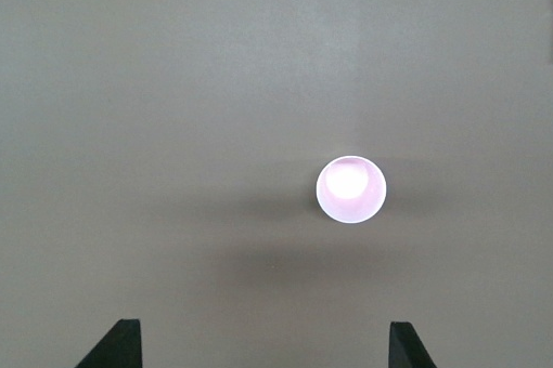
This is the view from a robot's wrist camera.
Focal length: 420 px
Fingertips: closer than 600 millimeters to the cup?
[a] No [b] Yes
b
